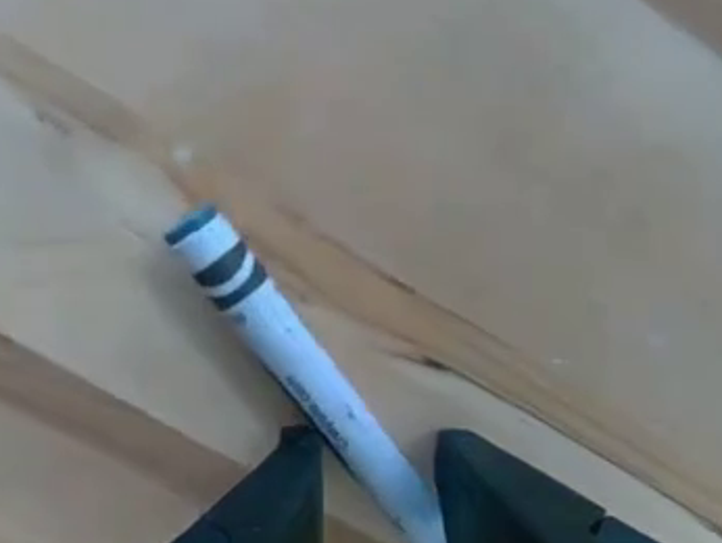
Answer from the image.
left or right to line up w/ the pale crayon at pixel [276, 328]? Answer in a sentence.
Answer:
To grasp the pale crayon at pixel [276, 328], the jaws have to slide left.
